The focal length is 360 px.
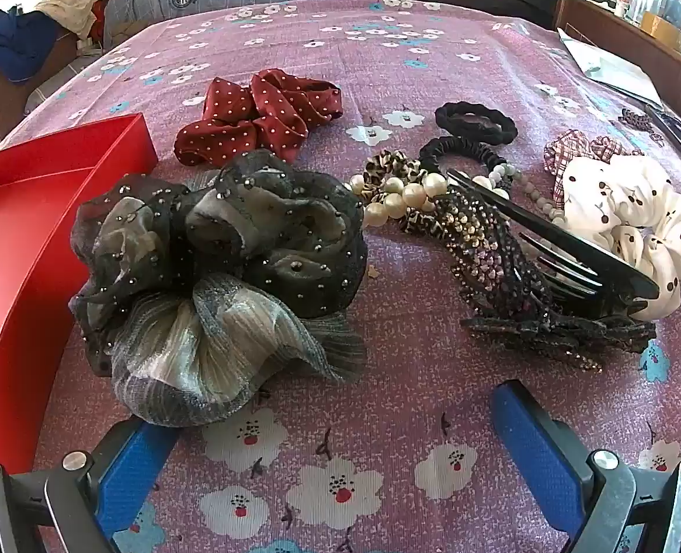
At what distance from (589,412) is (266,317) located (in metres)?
0.121

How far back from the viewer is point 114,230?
3.69 inches

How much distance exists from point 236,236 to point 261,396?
54 millimetres

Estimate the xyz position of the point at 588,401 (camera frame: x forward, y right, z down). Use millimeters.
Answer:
(107, 94, 47)

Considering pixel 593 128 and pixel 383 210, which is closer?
pixel 383 210

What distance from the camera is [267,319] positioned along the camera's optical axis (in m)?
0.095

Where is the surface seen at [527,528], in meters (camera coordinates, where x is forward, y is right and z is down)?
(0.082, 0.060, 0.080)

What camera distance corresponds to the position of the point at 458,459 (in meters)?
0.099

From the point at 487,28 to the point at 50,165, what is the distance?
1.814ft

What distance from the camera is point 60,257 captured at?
118mm

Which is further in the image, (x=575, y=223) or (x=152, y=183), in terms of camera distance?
(x=575, y=223)

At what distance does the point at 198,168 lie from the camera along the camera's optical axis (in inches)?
7.38

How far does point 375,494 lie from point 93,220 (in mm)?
123

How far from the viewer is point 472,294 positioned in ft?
0.427

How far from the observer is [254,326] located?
0.306 ft

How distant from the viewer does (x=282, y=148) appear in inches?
6.75

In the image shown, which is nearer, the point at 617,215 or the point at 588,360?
the point at 588,360

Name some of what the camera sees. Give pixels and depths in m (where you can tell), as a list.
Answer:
- dark red dotted scrunchie (257, 114): 0.181 m
- large grey-black sheer beaded scrunchie (216, 263): 0.099 m
- pink-purple sheet (403, 53): 0.305 m
- white cherry-print scrunchie (642, 222): 0.120 m
- pearl bracelet (403, 196)
